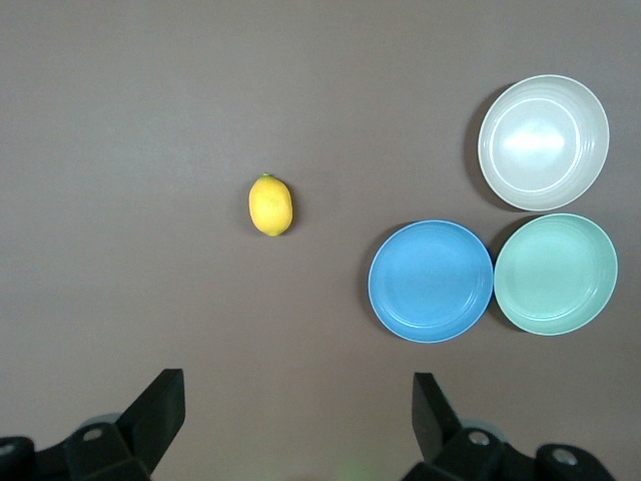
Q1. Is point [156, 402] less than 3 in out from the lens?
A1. No

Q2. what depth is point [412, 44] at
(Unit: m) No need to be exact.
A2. Its depth is about 0.57 m.

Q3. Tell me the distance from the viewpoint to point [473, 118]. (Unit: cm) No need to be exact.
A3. Maybe 59 cm.

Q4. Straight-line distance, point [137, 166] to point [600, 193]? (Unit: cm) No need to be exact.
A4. About 73 cm apart.

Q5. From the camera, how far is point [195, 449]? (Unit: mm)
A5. The depth is 675 mm.

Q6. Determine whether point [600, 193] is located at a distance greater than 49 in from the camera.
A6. No

